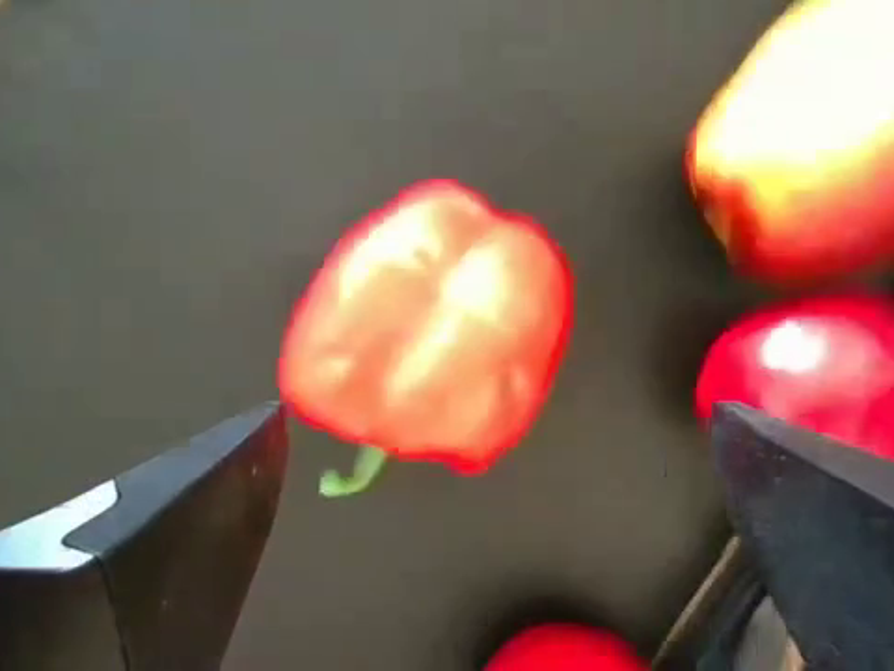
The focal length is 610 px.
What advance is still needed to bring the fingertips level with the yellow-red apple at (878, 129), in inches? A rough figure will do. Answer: ~3 inches.
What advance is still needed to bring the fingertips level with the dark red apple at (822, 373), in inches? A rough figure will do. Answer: ~3 inches.
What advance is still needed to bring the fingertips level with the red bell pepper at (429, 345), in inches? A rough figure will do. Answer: ~2 inches.
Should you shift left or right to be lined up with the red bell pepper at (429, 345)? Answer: Left.
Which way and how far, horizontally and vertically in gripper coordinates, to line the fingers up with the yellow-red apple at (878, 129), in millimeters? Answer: 103 millimeters right / 51 millimeters up.
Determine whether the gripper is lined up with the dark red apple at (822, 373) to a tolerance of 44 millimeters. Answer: No.
